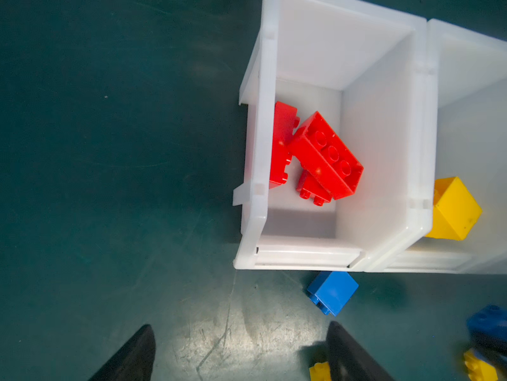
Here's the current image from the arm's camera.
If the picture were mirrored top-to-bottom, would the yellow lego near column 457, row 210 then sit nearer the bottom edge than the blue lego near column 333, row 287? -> yes
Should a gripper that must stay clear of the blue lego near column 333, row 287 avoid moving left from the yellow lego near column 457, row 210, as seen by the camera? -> yes
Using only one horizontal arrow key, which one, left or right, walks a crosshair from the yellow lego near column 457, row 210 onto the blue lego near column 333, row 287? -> left
